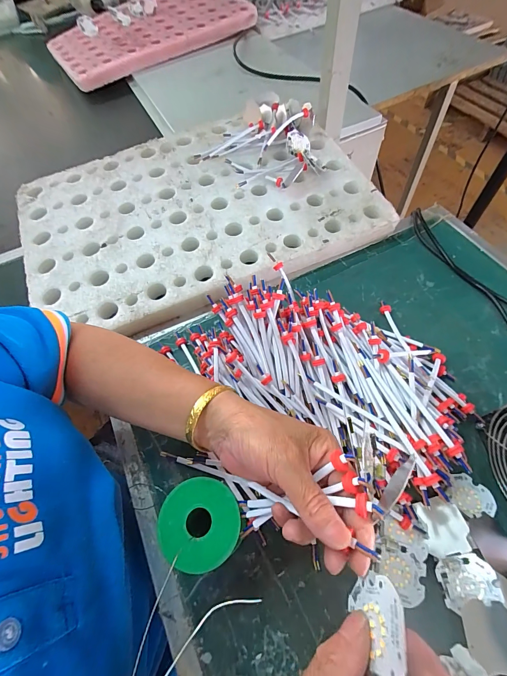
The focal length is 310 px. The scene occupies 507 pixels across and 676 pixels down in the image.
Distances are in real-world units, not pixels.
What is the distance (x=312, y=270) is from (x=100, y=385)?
335 millimetres

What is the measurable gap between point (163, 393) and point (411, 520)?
0.26 meters

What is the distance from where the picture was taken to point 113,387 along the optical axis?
11.05 inches

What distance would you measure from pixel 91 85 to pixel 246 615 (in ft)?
3.74

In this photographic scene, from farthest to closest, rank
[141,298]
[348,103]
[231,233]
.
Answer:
[348,103], [231,233], [141,298]

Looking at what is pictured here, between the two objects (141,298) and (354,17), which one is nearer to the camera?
(141,298)

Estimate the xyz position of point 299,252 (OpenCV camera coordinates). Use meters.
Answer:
(0.066, -0.124, 0.451)

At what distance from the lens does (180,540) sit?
25.4 centimetres

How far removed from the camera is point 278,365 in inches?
13.64

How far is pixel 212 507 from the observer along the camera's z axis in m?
0.27

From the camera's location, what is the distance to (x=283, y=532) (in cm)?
20.7

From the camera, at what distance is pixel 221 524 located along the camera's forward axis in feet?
0.85

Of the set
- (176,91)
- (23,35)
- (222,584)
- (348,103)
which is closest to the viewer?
(222,584)

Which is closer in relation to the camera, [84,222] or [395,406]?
[395,406]

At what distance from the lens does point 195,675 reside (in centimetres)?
26.3

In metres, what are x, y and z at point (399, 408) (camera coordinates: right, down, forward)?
(0.143, 0.068, 0.304)

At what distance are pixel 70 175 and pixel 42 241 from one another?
15.0 cm

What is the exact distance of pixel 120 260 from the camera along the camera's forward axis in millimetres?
461

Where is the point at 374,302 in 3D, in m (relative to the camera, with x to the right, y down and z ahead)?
(0.172, -0.051, 0.444)

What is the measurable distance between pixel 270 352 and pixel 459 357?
0.805 feet

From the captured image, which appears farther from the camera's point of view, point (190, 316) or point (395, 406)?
point (190, 316)

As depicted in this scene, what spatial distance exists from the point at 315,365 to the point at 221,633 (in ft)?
0.84

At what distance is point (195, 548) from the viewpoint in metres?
0.25
